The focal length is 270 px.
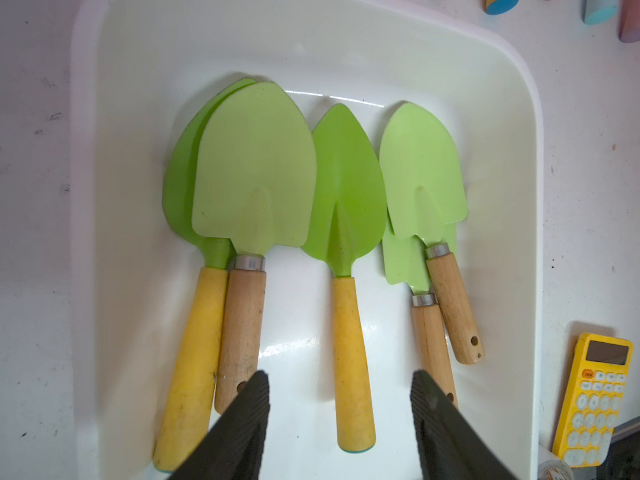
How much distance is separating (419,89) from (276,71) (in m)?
0.105

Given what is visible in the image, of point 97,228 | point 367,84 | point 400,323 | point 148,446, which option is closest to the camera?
point 97,228

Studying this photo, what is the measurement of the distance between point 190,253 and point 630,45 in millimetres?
508

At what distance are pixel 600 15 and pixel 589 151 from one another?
0.424 ft

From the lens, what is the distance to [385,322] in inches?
8.33

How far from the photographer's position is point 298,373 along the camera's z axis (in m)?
0.196

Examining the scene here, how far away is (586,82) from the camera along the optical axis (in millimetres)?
267

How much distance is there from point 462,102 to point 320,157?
11.8 cm

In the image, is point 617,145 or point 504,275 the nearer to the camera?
point 504,275

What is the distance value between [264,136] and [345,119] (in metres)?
0.059

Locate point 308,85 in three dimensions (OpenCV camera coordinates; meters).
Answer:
(-0.007, -0.099, 0.183)

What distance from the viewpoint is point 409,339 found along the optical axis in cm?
21.8

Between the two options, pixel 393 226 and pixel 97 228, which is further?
pixel 393 226

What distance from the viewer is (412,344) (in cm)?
21.9

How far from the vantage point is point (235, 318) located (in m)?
0.161

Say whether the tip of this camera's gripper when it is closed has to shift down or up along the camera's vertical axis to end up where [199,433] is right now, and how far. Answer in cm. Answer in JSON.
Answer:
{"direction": "down", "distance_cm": 4.8}

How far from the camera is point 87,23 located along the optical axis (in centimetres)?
10.3

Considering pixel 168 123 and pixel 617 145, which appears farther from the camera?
pixel 617 145

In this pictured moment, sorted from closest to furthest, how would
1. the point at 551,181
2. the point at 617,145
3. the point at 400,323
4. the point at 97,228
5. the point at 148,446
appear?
the point at 97,228 < the point at 148,446 < the point at 400,323 < the point at 551,181 < the point at 617,145

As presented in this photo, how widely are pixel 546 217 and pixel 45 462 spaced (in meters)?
0.424

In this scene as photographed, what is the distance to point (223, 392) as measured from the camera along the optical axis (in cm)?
15.5

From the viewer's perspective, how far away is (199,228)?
6.44 inches

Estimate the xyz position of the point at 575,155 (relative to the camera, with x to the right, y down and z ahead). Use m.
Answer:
(0.276, -0.086, 0.267)

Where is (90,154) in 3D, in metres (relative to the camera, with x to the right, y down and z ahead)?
(-0.084, -0.030, 0.105)

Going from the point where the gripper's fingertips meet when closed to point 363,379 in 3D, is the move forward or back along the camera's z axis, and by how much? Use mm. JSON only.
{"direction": "forward", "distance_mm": 80}

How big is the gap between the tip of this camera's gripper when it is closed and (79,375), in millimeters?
97

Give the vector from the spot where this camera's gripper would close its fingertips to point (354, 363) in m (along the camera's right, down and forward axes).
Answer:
(0.016, 0.026, 0.079)
